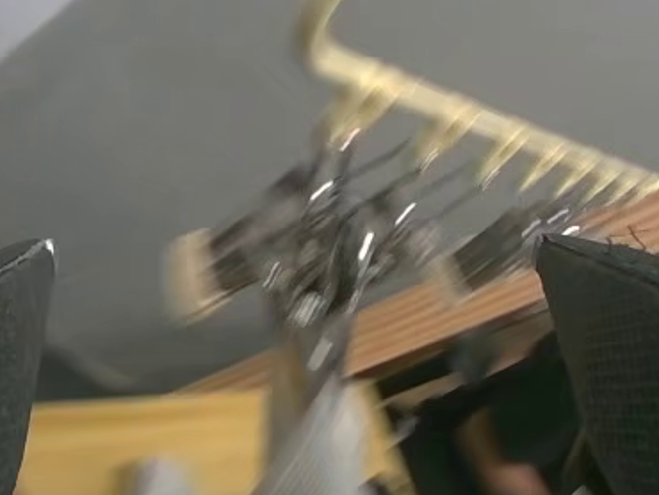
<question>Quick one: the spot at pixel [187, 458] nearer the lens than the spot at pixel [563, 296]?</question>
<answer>No.</answer>
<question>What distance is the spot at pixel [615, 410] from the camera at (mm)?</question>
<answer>91 mm.</answer>
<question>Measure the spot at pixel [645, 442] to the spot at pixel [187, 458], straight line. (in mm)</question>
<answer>369 mm.</answer>
